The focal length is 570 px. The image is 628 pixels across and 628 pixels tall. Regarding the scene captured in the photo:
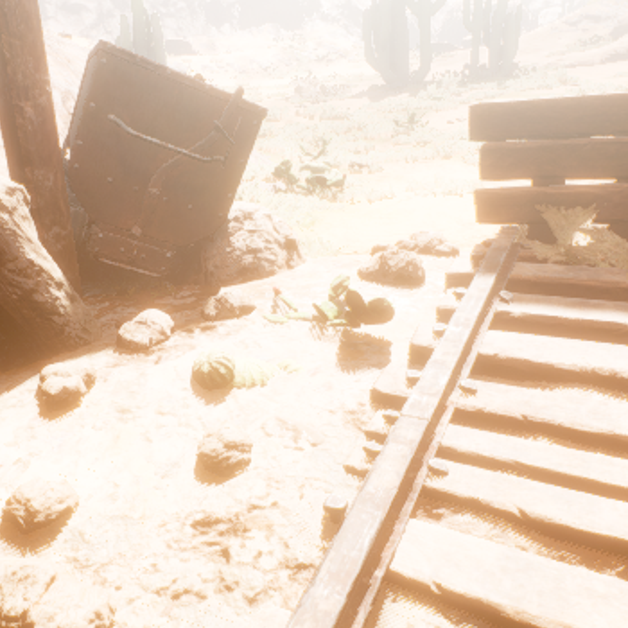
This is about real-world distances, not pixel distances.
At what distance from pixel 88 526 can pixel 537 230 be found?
2.83 metres

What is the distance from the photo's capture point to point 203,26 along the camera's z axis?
45276mm

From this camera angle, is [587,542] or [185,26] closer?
[587,542]

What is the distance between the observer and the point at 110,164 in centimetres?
317

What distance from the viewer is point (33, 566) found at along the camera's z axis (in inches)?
49.7

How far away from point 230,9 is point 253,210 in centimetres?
4933

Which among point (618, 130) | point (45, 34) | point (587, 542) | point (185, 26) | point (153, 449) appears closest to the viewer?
point (587, 542)

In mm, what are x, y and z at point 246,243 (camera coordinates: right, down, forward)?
(-458, -460, 3722)

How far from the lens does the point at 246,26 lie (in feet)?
152

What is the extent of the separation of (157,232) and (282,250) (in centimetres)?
89

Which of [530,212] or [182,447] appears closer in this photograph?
[182,447]

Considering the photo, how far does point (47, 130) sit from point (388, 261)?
2.07m

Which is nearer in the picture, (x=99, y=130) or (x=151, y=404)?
(x=151, y=404)

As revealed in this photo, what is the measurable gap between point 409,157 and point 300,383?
7.37 metres

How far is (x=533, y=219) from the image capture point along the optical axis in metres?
3.38

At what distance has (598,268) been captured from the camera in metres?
3.11

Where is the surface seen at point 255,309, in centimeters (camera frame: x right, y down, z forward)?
(-33, -2, 305)

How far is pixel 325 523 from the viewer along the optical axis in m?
1.61

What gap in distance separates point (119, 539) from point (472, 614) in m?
0.94

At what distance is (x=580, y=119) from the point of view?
310 cm

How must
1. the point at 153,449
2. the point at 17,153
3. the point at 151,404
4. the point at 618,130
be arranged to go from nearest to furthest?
1. the point at 153,449
2. the point at 151,404
3. the point at 17,153
4. the point at 618,130

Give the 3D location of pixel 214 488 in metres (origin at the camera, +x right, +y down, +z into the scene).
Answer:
(-0.32, 0.54, 1.74)

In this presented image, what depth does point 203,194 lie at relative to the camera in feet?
11.3
